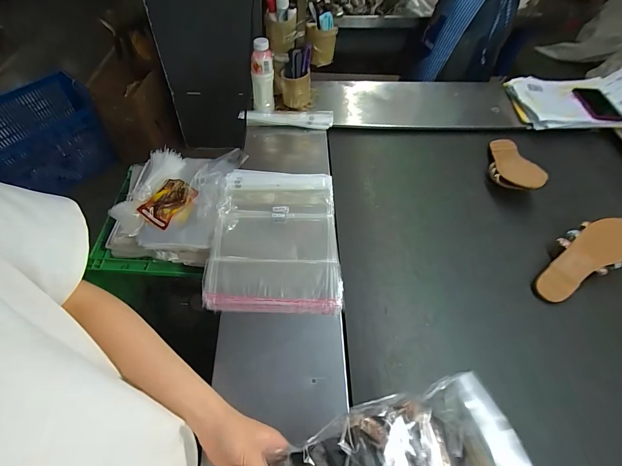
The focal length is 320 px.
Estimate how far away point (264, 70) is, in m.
0.88
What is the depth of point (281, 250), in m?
0.72
